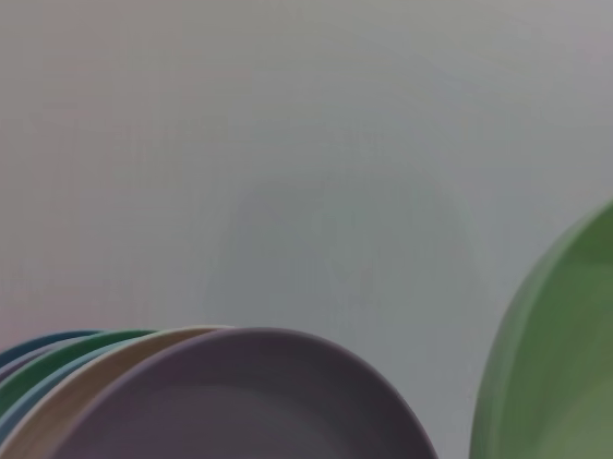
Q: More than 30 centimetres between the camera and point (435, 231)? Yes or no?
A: yes
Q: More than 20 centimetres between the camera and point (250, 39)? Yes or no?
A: yes
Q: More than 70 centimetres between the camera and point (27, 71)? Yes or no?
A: no
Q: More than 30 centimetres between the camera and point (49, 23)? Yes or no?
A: yes
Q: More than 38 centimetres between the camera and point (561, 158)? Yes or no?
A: yes
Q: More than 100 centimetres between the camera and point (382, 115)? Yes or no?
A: no
